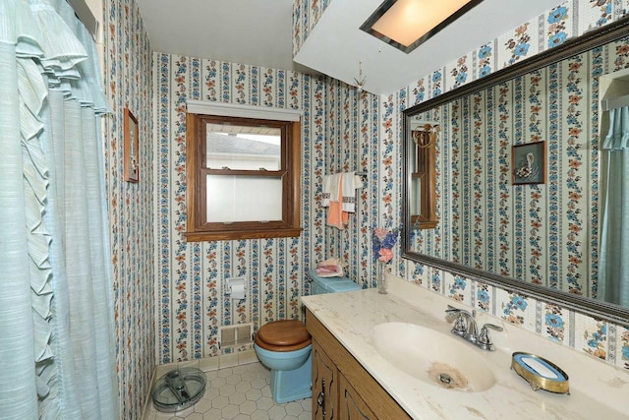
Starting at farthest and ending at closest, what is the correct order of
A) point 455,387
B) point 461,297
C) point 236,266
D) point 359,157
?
1. point 236,266
2. point 359,157
3. point 461,297
4. point 455,387

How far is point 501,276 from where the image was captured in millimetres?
1105

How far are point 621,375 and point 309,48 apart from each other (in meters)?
1.75

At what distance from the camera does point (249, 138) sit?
2578 mm

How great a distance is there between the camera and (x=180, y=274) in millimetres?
2361

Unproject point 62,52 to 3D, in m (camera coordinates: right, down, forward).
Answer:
(-0.58, -0.36, 0.64)

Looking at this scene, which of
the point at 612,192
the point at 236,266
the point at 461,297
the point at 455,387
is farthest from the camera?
the point at 236,266

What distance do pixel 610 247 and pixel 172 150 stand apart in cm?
261

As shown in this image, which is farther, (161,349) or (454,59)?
(161,349)

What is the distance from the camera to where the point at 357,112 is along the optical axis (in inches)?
83.7

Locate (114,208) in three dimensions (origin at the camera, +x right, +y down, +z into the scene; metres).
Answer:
(-0.89, -0.01, 1.25)

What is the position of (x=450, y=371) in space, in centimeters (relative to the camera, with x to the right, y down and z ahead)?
(53, 63, 110)

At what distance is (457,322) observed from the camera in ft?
3.89

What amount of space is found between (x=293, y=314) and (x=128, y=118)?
207cm

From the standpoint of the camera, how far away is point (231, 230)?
2.49m

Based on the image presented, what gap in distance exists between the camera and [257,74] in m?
2.54

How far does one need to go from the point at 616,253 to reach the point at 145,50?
2.72m

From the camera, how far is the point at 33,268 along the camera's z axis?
0.61 m

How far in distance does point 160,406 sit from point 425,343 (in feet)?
6.13

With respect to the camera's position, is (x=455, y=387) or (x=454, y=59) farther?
(x=454, y=59)

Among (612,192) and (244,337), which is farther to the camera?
(244,337)

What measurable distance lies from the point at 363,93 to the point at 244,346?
235 cm

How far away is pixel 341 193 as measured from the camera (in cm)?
219
